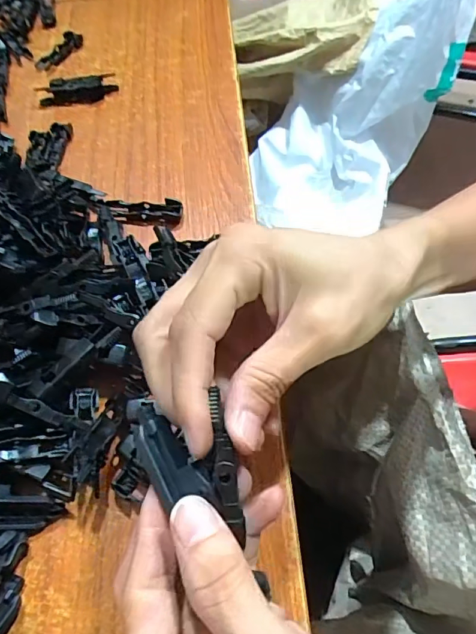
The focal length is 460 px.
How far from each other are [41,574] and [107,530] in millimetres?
34

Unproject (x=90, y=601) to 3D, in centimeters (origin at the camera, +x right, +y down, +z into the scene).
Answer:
(-6.8, 13.1, 21.4)

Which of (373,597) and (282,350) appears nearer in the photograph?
(282,350)

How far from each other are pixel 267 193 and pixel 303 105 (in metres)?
0.235

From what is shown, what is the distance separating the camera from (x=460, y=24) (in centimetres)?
81.2

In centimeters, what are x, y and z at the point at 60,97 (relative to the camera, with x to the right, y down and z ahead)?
(-14.9, -18.4, 38.8)

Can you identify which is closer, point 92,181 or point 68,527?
point 68,527

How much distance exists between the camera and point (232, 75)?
0.400 m

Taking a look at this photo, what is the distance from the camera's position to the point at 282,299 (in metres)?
0.168

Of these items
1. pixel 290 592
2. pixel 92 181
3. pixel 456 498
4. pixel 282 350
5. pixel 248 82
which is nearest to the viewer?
pixel 282 350

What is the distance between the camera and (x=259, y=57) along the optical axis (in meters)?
1.034

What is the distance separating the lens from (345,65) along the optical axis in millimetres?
999

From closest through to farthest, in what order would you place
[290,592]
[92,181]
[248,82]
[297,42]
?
[290,592]
[92,181]
[297,42]
[248,82]

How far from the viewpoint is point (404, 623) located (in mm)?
320

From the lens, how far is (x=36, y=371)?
25.2 centimetres

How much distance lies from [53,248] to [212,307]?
16.0cm

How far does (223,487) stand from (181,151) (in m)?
0.274

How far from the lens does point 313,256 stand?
0.170 meters

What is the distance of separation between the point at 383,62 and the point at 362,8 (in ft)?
0.634

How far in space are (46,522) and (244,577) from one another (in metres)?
0.138

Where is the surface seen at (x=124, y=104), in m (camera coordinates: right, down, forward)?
(-0.095, -0.178, 0.388)

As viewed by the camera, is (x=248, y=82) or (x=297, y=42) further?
(x=248, y=82)

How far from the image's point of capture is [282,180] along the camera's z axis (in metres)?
1.081
